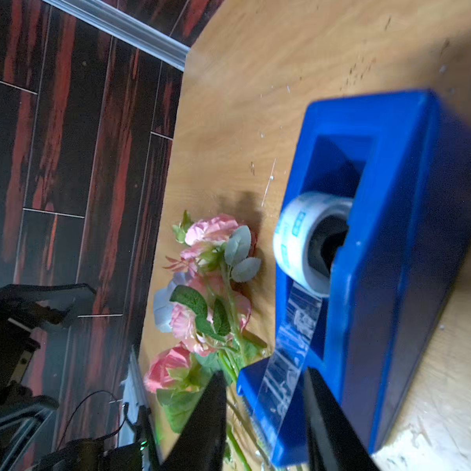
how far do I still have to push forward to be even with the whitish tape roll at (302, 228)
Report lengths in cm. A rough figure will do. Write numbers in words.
Two centimetres
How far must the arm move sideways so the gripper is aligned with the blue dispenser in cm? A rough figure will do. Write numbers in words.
Right four centimetres
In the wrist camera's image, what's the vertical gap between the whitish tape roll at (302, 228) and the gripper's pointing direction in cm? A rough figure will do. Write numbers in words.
Up five centimetres
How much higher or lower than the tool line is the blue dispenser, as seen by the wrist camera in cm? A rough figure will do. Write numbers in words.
Up seven centimetres
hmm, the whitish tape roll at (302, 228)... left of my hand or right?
Right
